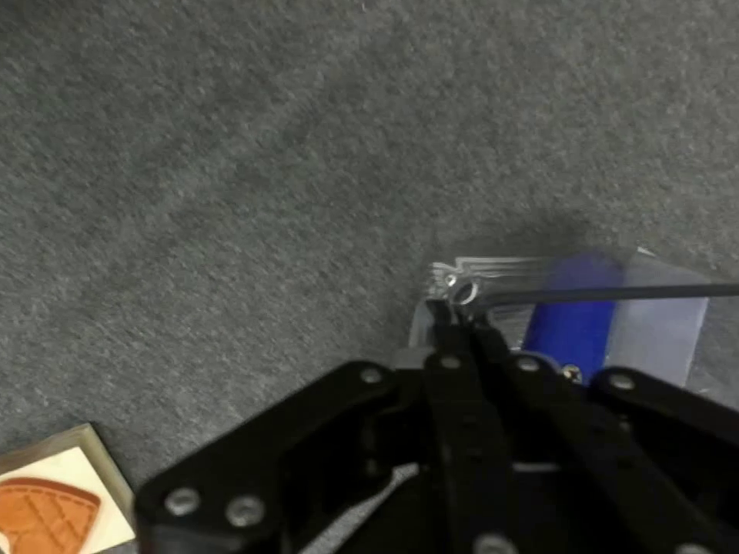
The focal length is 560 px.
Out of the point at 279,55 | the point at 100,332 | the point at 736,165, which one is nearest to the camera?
the point at 279,55

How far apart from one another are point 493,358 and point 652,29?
0.553 feet

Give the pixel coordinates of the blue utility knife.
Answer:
[570,327]

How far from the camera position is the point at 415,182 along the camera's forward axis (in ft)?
0.76

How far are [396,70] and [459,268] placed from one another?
0.09 m

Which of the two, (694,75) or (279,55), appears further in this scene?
(694,75)

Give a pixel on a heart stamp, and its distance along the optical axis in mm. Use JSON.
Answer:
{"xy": [47, 500], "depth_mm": 228}

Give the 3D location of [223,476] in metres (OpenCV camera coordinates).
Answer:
(-0.023, 0.032, 0.089)

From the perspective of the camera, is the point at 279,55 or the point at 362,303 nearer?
the point at 279,55

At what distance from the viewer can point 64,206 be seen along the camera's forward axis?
0.21m

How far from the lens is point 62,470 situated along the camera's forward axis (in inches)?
8.99

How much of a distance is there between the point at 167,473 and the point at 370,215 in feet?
0.52

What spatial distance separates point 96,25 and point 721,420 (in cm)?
21.5

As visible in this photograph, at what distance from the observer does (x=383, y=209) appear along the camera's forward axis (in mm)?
234

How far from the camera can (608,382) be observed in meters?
0.12

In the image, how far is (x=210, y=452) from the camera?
0.310ft

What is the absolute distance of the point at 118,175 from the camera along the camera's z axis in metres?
0.21

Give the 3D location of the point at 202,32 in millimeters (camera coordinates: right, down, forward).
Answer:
(-59, -87, 200)

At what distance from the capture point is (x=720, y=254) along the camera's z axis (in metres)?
0.27
